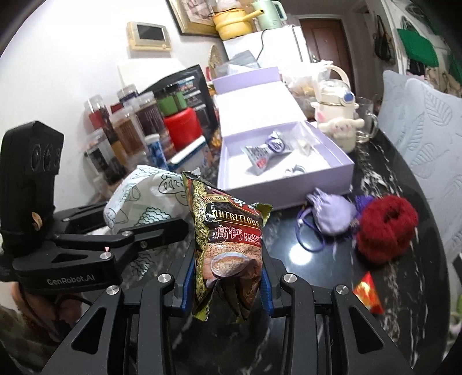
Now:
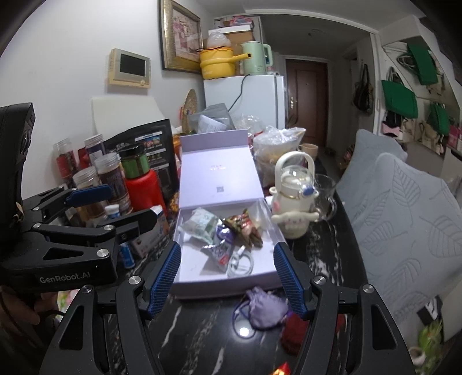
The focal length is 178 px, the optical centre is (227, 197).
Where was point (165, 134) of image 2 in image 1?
[198, 78]
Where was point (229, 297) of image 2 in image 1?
[289, 209]
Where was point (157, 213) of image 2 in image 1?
[200, 144]
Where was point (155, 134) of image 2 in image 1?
[188, 79]
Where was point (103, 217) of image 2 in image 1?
[142, 153]
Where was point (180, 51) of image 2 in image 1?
[193, 18]
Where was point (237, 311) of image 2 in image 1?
[300, 221]
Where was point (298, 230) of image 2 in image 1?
[347, 138]
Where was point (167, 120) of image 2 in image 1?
[198, 66]
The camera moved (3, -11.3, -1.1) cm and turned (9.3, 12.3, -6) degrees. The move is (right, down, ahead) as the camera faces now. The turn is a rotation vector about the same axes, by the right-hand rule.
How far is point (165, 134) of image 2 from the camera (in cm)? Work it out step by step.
Same point in image 1: (198, 78)
Lens distortion: too large to triangulate
Depth by eye ≈ 49.0 cm
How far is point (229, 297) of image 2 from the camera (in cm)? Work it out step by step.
Same point in image 1: (289, 209)
Lens distortion: too large to triangulate
Depth by eye ≈ 28.8 cm
